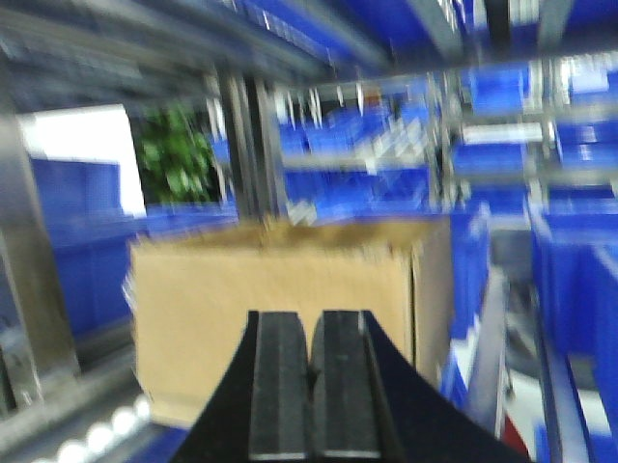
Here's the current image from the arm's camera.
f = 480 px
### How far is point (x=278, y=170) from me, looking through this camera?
It's about 39.5 inches away.

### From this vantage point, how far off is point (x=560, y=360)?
Maybe 26.1 inches.

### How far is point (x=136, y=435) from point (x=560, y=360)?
Estimated: 21.9 inches.

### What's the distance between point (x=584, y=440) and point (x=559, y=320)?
8.7 inches or so.

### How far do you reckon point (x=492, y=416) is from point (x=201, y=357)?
~12.0 inches

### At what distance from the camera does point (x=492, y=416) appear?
19.5 inches.

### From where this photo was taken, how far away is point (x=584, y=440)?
Somewhere near 19.8 inches.

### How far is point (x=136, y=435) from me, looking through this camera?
Looks like 21.2 inches.

